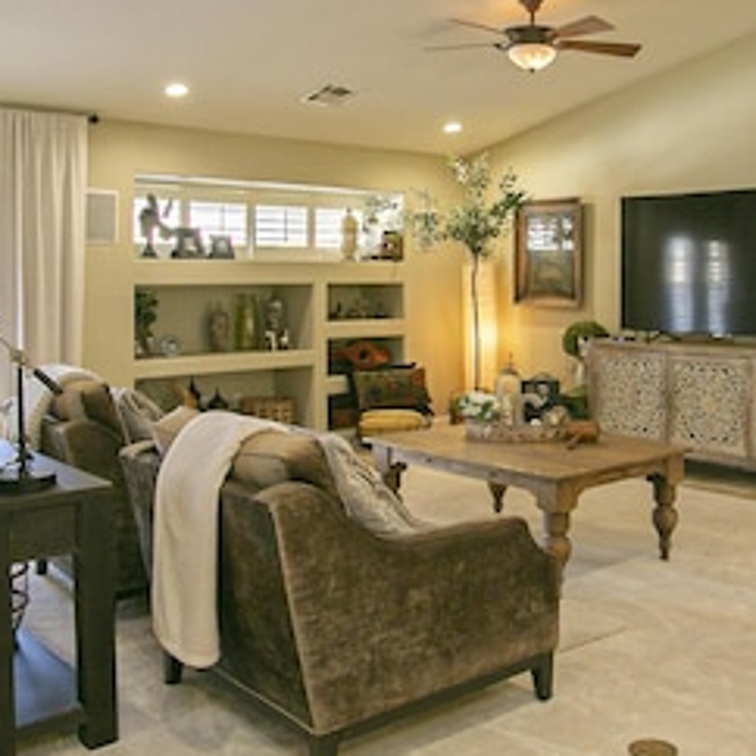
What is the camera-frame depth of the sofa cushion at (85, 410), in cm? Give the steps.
Edge pixels: (48, 412), (122, 428)
Physical size parallel to the image plane ≈ 32.3 cm
Size in pixels = sqrt((122 - 48)^2 + (428 - 412)^2) = 76 px
Focal length ≈ 960 px
Depth = focal length * physical size / size in pixels = 960 * 32.3 / 76 = 408.0 cm
